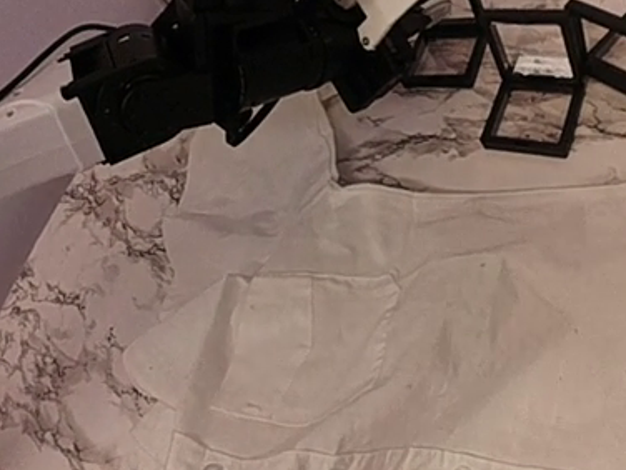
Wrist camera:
**With the point at column 613, row 387 as zero, what's the depth of the point at column 387, row 129? Roughly is fine.**
About 20 cm

**Estimate how far the point at column 613, row 387 lies from the point at column 395, row 67 in the physical scene. Roughly is fine.**
About 26 cm

**How far off is the point at column 220, row 422 from whoever took this picture? Roughly is fine.**
About 34 cm

**How much distance separates the camera from the point at column 395, row 67? Roughly is fine.**
About 39 cm

